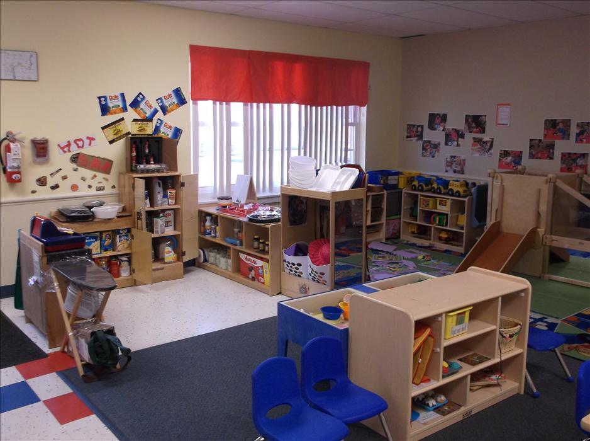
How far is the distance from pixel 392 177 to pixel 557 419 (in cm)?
503

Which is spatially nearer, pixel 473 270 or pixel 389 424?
pixel 389 424

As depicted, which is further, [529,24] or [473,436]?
[529,24]

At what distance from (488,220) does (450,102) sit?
224cm

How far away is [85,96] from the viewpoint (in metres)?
5.68

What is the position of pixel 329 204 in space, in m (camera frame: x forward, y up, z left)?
(5.27, 0.15, -0.32)

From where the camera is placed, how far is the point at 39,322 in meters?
4.54

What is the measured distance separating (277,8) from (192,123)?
1568 millimetres

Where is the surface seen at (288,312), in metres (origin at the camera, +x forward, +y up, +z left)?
(3.63, -0.58, 0.04)

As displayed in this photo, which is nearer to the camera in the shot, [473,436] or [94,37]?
[473,436]

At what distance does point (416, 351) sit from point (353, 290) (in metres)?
0.81

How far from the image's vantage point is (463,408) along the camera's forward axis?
11.1 ft

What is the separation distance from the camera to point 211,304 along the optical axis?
5.39m

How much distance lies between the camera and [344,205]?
5.17 meters

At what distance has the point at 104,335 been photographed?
385 cm

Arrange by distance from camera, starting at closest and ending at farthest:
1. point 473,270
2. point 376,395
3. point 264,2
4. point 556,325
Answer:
point 376,395 < point 473,270 < point 556,325 < point 264,2

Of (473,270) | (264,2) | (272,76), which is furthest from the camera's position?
(272,76)

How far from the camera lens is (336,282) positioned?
205 inches

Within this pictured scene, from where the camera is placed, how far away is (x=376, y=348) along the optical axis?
315cm

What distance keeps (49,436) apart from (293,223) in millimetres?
2919

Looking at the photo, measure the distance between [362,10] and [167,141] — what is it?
259cm

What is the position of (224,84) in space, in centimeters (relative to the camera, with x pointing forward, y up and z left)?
(662, 158, 82)

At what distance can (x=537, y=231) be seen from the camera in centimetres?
614
